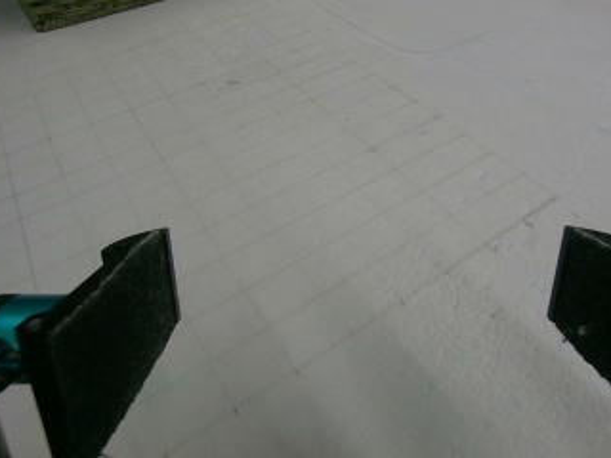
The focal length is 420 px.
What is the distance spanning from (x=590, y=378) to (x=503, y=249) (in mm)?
57

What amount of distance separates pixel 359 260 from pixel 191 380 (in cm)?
7.8

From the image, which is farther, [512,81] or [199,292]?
[512,81]

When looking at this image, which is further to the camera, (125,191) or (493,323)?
(125,191)

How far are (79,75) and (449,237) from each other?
0.881 ft

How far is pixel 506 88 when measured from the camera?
0.247 meters

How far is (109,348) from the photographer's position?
71mm

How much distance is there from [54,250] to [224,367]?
0.100m

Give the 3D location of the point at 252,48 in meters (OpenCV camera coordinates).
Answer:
(-0.038, -0.130, 0.299)

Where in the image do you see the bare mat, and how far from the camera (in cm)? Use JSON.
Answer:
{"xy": [344, 191], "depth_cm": 19.9}

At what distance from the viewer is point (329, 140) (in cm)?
22.4

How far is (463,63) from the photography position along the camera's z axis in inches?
10.55

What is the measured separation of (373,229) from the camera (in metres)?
0.182

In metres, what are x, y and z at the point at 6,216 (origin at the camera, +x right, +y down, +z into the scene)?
(-0.144, -0.006, 0.203)

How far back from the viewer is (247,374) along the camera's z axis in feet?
0.471

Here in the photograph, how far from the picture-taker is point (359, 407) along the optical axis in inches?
5.27

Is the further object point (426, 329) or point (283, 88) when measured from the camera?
point (283, 88)

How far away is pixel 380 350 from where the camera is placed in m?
0.146
